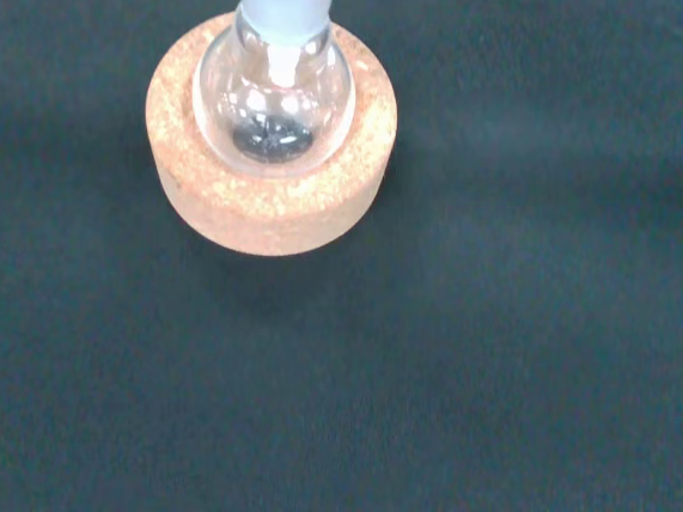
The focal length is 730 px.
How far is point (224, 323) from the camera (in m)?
0.229
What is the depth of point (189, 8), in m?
0.279
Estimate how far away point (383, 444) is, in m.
0.217
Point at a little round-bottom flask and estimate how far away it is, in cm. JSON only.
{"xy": [274, 92], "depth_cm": 21.2}
